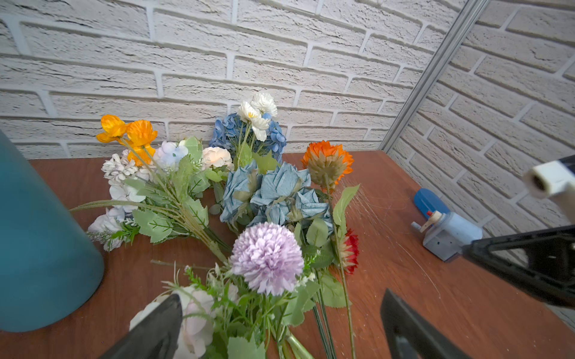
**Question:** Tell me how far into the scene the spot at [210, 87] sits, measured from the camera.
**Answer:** 16.8 in

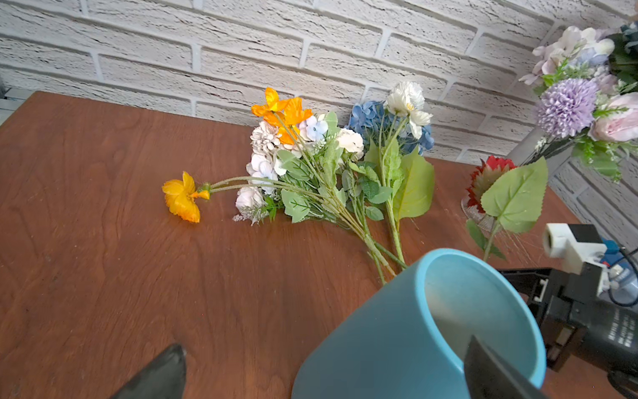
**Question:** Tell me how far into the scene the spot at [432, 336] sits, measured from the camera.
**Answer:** 5.1 in

